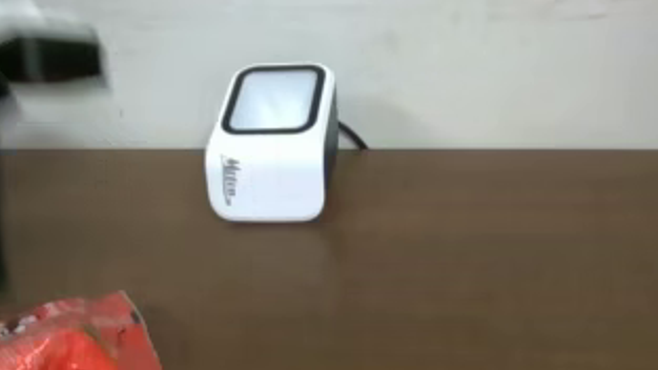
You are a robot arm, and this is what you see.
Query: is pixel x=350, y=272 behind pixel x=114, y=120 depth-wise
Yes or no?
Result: No
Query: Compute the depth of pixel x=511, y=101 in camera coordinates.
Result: 23.7 inches
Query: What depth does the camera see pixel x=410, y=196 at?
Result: 21.7 inches
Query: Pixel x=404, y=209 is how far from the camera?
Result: 20.8 inches
